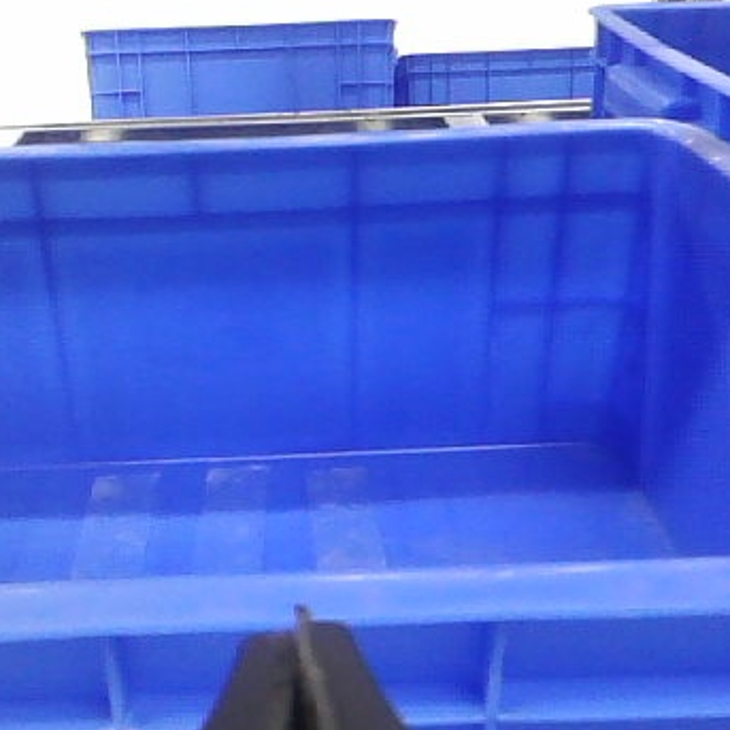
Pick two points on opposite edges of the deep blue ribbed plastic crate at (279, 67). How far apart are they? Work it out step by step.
True size ≈ 35.2 cm
Edge pixels: (91, 75), (395, 63)
Apparent size = √((395 − 91)² + (75 − 63)²) = 304 px
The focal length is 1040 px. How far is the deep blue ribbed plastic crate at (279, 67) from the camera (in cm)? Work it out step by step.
Depth = focal length × true size ÷ apparent size = 1040 × 35.2 ÷ 304 = 120.4 cm
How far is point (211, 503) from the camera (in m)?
0.470
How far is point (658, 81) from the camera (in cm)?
58.5
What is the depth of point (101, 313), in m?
0.463
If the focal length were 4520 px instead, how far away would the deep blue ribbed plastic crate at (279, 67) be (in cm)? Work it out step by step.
Depth = focal length × true size ÷ apparent size = 4520 × 35.2 ÷ 304 = 523.4 cm
